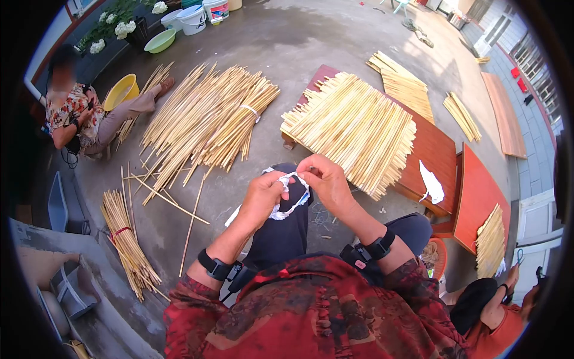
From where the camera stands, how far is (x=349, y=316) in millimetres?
170

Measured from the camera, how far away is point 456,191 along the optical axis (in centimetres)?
62.5

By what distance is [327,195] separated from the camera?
0.971 ft

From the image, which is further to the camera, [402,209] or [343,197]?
[402,209]

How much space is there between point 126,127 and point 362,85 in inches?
58.23

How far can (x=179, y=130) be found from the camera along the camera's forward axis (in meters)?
0.833

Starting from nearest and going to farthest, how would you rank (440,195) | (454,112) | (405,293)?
(405,293) < (440,195) < (454,112)

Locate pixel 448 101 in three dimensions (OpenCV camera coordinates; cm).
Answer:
(137.0, -65.1, 100.1)

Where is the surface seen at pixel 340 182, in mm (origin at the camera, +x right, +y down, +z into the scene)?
(88, 8, 294)

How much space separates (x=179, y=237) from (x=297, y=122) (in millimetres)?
758

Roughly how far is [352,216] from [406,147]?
59.3 cm

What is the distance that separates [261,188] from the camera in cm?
31.1

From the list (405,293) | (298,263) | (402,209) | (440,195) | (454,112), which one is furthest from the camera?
(454,112)

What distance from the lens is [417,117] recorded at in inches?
28.06

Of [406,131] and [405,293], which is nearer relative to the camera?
[405,293]

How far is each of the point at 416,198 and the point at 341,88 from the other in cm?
59.4

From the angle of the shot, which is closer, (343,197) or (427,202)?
(343,197)

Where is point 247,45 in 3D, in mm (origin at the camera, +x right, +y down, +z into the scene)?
(-299, -993, 1104)

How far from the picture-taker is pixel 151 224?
2.488 feet

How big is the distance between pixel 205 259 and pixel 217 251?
0.028 metres

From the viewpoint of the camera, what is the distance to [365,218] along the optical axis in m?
0.292

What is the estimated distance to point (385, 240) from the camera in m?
0.274

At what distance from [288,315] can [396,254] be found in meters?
0.208
